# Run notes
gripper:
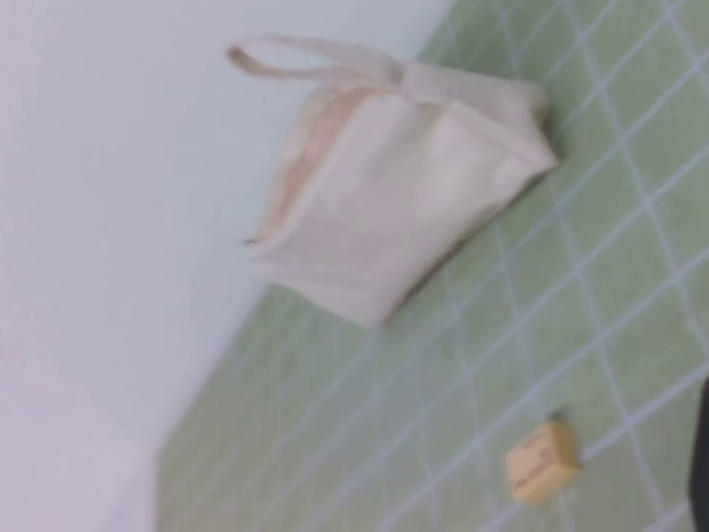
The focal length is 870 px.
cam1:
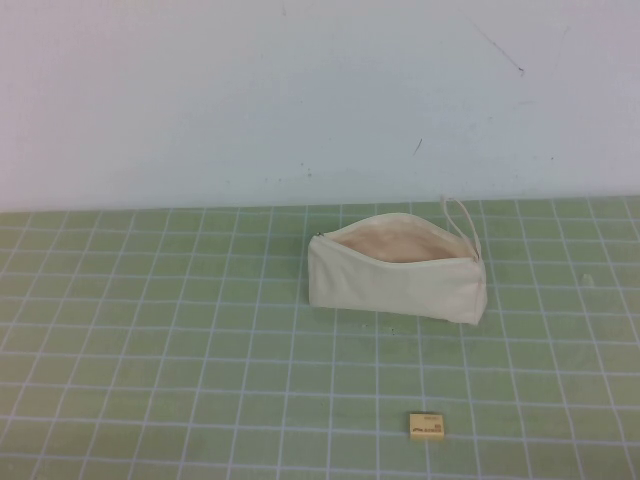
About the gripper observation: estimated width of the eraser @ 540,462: 28 millimeters.
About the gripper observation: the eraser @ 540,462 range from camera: 380 millimeters.
